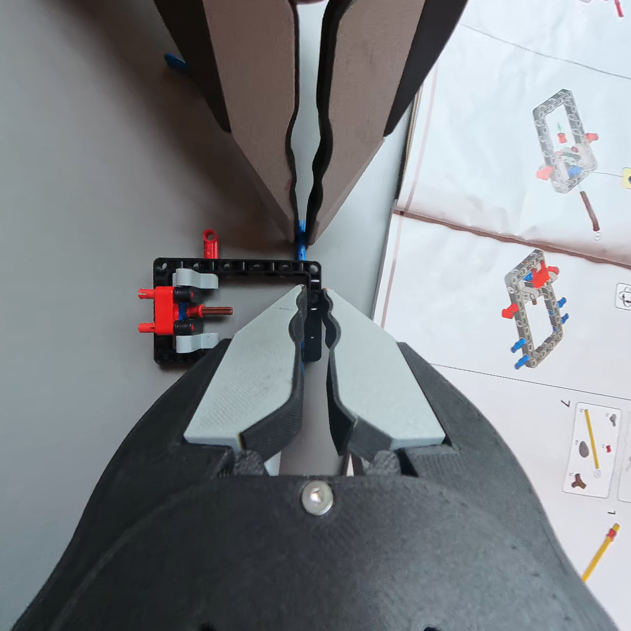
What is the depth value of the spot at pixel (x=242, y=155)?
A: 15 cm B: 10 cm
B
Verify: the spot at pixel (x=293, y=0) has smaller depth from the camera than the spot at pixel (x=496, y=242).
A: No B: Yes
B
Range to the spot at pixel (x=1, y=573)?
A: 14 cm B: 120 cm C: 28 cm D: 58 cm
A
